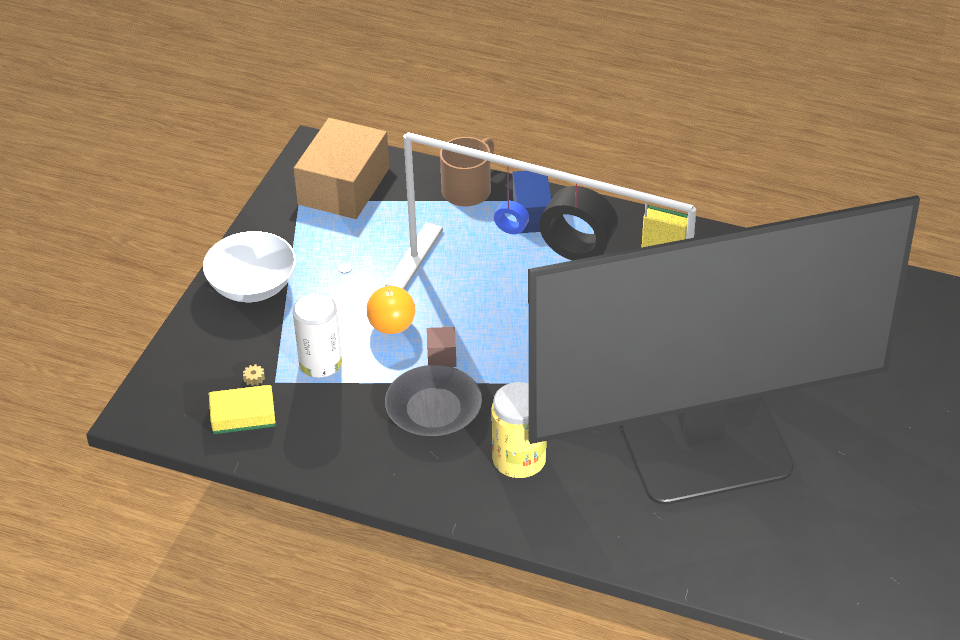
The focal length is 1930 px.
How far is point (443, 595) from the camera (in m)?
3.436
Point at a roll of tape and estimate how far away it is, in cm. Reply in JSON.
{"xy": [588, 211], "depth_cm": 289.5}
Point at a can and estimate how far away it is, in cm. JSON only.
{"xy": [317, 335], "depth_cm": 286.5}
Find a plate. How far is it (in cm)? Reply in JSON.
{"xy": [433, 400], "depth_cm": 289.1}
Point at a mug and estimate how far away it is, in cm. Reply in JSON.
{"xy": [466, 173], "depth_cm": 315.6}
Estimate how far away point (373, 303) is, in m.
2.960
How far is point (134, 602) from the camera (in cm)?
343.8
